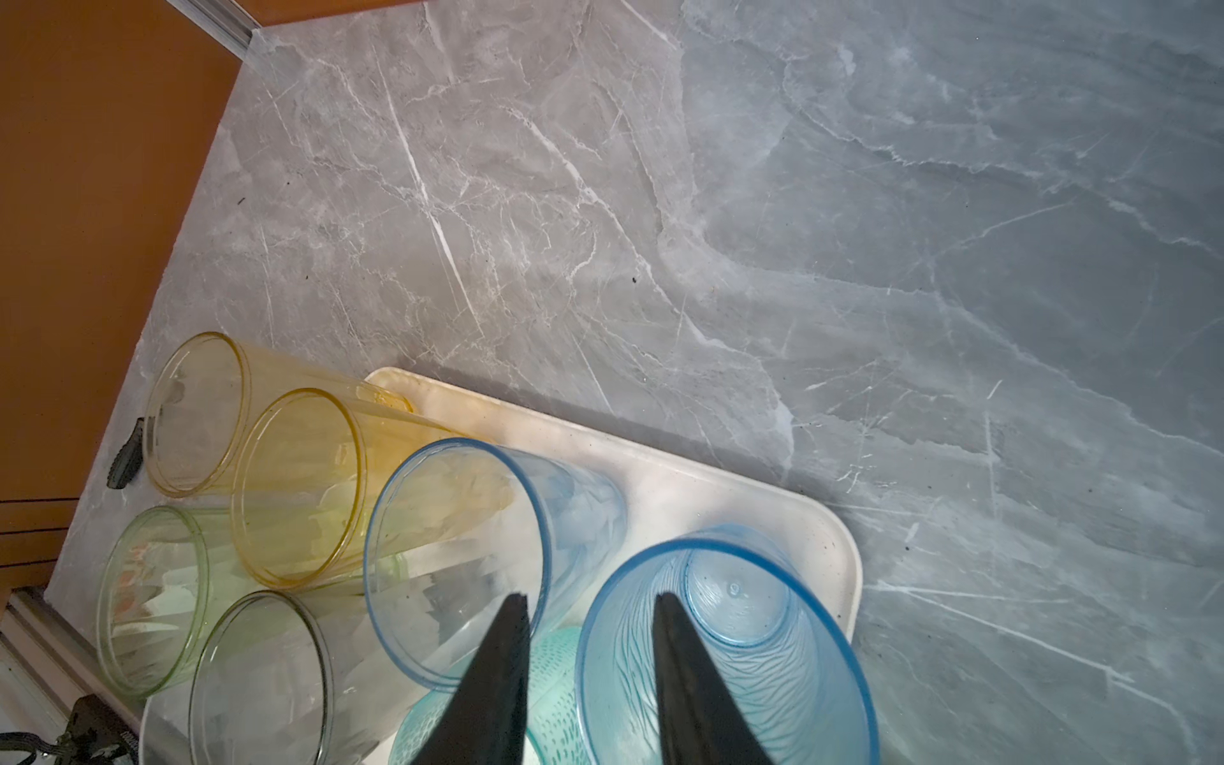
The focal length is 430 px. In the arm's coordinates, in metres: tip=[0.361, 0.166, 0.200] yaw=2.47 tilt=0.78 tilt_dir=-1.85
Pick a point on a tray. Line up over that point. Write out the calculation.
Tray: at (682, 495)
Spot straight below the gripper: (641, 576)
Gap right in the picture ≈ -0.009 m (as if seen from straight overhead; perspective puts the point's pixel right of the landing spot)
Gap up in the picture ≈ 0.020 m
Picture right, in the arm's axes = (cos(yaw), sin(yaw)) = (cos(2.47), sin(2.47)) = (-0.783, 0.622)
Picture up, in the arm's axes = (-sin(yaw), cos(yaw)) = (-0.622, -0.783)
Move = gap right × picture right + gap up × picture up = -0.009 × (-0.783, 0.622) + 0.020 × (-0.622, -0.783) = (-0.005, -0.021) m
Goal = tip + move = (0.361, 0.166) + (-0.005, -0.021) = (0.356, 0.145) m
Length of the move = √((-0.005)² + (-0.021)²) = 0.022 m
Lined up before moving (within 0.02 m)? 0.022 ≥ 0.02, so no
